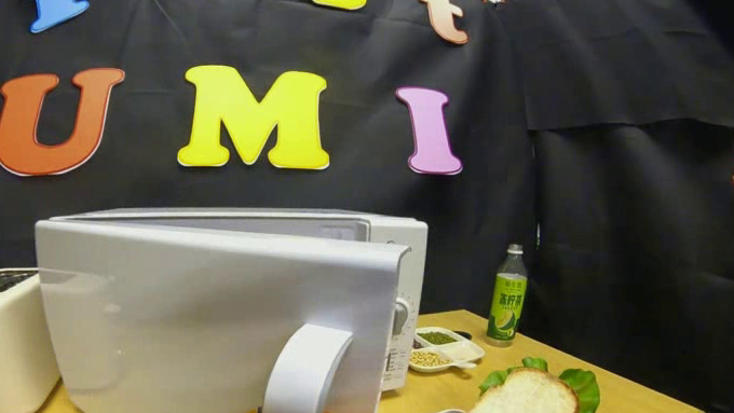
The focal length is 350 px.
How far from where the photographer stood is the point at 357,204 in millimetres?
850

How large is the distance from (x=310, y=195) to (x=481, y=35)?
3.001ft

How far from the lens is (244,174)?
2.447ft

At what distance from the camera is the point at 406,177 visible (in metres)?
0.898

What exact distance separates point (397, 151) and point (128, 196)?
0.661m

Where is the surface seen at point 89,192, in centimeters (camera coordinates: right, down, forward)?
(-57.1, -6.3, 55.6)

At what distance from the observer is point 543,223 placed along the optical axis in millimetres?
1040

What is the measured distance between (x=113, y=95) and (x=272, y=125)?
39.1 centimetres

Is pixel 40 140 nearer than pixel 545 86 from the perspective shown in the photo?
Yes

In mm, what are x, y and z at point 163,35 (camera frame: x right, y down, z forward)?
(-459, -521, 658)

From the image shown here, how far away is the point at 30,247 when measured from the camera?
0.464m

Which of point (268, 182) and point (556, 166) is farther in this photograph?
point (556, 166)

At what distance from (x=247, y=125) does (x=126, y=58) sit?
1.218ft

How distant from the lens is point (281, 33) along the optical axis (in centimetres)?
81.1

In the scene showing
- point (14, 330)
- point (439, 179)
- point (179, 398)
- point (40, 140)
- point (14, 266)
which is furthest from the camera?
point (439, 179)

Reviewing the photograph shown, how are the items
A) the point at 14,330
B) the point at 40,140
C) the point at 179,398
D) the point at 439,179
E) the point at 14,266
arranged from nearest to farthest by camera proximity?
1. the point at 179,398
2. the point at 14,330
3. the point at 14,266
4. the point at 40,140
5. the point at 439,179

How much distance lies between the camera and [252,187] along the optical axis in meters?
0.753

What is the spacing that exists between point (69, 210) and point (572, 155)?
1364mm

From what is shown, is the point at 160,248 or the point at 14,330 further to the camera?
the point at 14,330

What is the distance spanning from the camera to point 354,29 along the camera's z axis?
920 mm

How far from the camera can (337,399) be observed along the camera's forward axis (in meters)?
0.126

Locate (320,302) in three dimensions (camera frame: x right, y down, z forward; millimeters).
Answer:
(-18, 43, 132)

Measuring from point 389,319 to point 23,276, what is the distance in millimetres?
453
